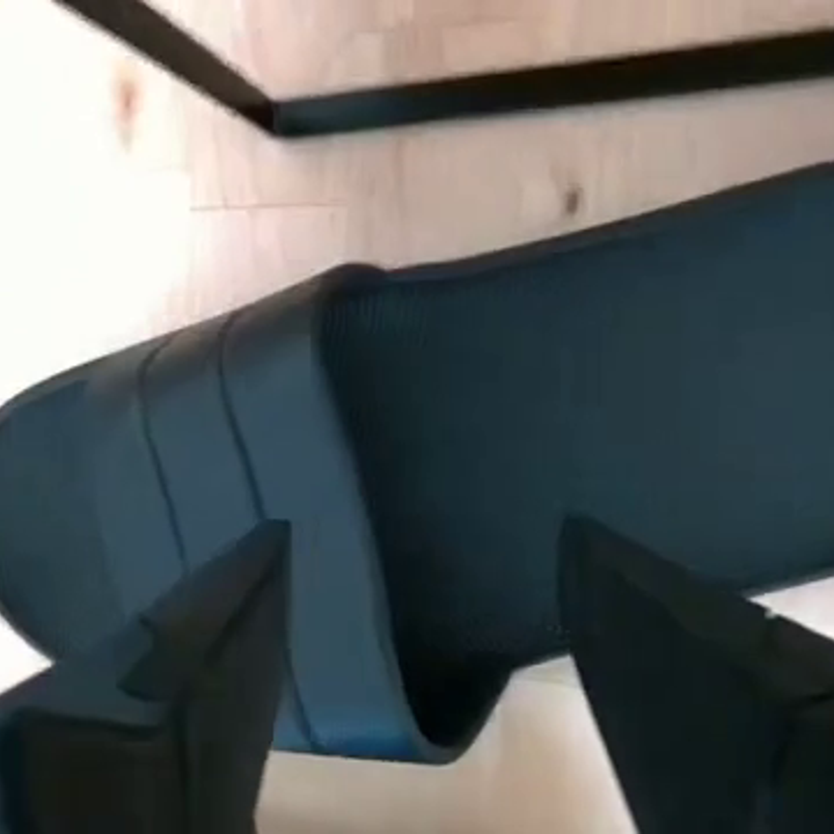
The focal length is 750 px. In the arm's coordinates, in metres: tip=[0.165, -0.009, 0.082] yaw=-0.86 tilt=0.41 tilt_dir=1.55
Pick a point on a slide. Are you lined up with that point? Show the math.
Slide: at (536, 418)
Spot straight below the gripper: (484, 479)
Gap right in the image ~ 0.010 m
Gap up in the image ~ 0.014 m
Image right, in the arm's axes = (cos(yaw), sin(yaw)) = (cos(-0.86), sin(-0.86)) = (0.652, -0.758)
Image up, in the arm's axes = (-sin(yaw), cos(yaw)) = (0.758, 0.652)
Move = gap right * image right + gap up * image up = 0.010 * (0.652, -0.758) + 0.014 * (0.758, 0.652) = (0.017, 0.002) m
New position = tip + move = (0.165, -0.009) + (0.017, 0.002) = (0.182, -0.007) m
Distance to move = sqrt(0.017**2 + 0.002**2) = 0.017 m
Lined up (within 0.02 m)? 0.017 < 0.02, so yes
